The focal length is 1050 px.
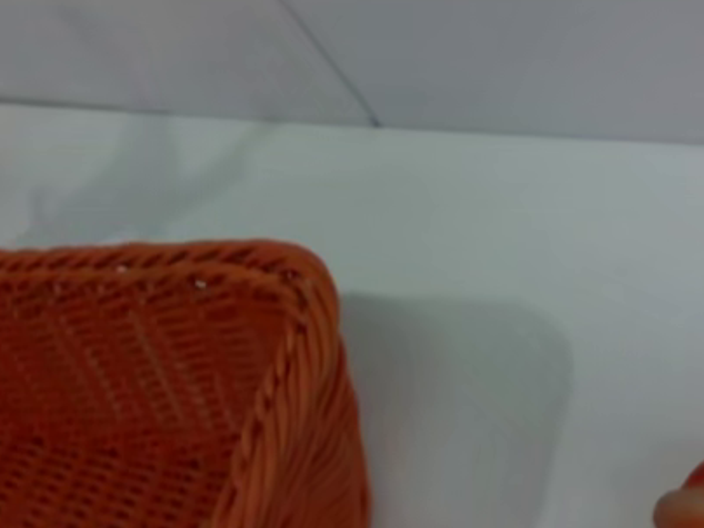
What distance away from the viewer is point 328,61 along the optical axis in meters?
0.421

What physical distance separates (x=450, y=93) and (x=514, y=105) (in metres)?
0.026

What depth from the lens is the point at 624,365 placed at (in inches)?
12.44

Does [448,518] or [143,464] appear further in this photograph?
[143,464]

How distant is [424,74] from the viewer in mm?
395

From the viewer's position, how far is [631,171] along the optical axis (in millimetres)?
360

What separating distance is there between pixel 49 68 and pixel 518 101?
28.8 centimetres

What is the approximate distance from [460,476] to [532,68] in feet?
0.458

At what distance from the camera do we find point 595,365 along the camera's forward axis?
1.055ft

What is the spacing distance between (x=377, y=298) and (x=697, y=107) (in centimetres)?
12.8

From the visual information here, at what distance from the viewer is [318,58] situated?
42.2cm

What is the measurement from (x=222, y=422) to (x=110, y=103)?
0.270 meters

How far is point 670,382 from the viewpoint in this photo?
305mm

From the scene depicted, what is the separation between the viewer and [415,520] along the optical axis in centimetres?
32.2

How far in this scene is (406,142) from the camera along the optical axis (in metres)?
0.431

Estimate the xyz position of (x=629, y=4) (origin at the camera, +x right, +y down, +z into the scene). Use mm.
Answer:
(81, -75, 313)

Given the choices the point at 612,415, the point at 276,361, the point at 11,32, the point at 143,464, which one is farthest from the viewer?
the point at 11,32

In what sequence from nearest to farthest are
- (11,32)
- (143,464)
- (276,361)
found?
(276,361), (143,464), (11,32)

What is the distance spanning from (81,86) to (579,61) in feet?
1.014

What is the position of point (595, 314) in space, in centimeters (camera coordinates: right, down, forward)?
(7.7, 1.6, 33.2)

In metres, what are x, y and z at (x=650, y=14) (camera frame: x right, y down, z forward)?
(0.087, -0.072, 0.312)

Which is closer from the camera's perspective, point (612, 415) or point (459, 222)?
point (612, 415)

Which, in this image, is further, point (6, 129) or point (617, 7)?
point (6, 129)
